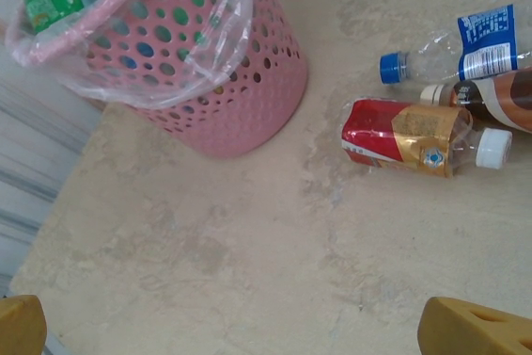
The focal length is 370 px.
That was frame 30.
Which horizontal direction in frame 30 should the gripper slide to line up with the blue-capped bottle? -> right
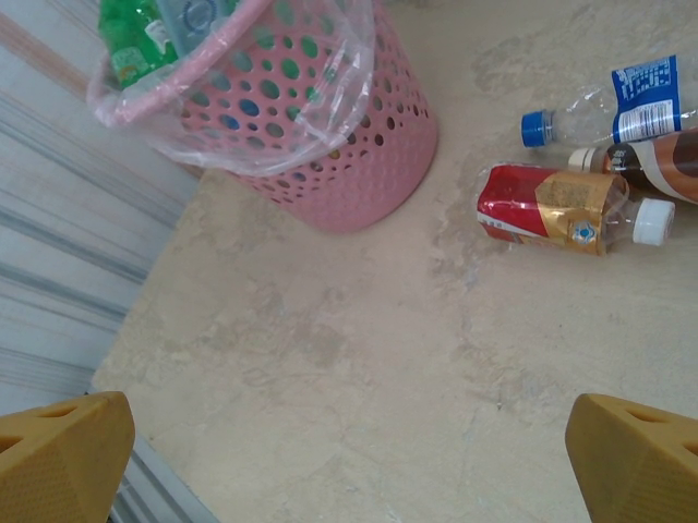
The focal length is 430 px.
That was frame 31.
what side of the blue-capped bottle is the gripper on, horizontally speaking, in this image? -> left
